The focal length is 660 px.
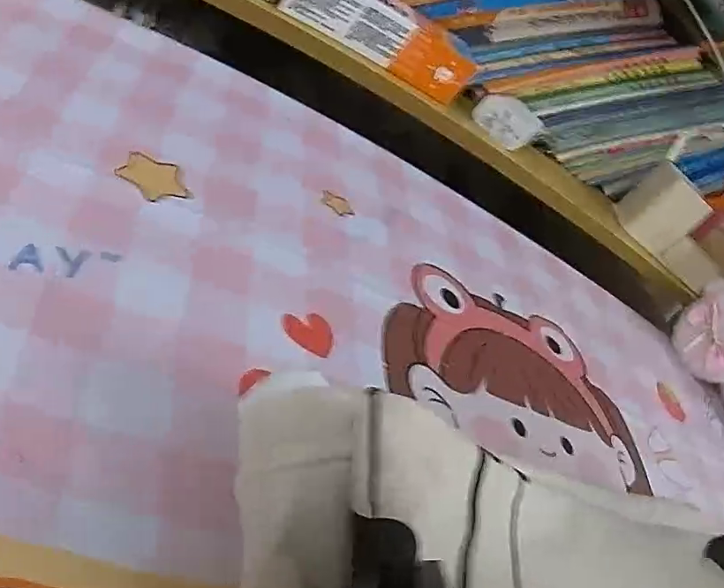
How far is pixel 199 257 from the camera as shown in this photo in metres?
0.261

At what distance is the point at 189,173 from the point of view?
297 mm

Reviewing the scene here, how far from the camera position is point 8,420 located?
0.165 metres

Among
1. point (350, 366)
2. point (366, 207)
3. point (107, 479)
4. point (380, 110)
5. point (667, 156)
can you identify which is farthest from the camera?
point (667, 156)

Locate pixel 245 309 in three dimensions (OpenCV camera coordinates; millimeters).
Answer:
(-45, 5, 255)

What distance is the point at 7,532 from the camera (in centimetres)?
14.3

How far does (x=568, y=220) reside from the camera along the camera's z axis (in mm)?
560

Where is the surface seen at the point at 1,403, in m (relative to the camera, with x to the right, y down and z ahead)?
(-0.104, 0.027, 0.167)

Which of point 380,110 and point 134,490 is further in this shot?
point 380,110

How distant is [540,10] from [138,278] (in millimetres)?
391

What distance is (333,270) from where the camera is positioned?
309mm

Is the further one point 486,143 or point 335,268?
point 486,143

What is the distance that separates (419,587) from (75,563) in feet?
0.305

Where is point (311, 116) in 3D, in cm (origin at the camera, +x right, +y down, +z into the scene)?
(-3.3, -11.6, 41.8)

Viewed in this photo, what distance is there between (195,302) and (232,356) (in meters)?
0.026

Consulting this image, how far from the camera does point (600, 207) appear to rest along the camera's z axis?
55.7 centimetres

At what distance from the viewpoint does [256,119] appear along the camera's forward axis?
0.373m

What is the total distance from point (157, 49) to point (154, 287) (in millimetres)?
202

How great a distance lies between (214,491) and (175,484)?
0.042ft

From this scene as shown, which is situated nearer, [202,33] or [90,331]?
[90,331]

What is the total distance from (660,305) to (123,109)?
490 millimetres

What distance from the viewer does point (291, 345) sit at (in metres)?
0.256

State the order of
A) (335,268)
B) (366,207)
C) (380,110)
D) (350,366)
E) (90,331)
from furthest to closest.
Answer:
1. (380,110)
2. (366,207)
3. (335,268)
4. (350,366)
5. (90,331)
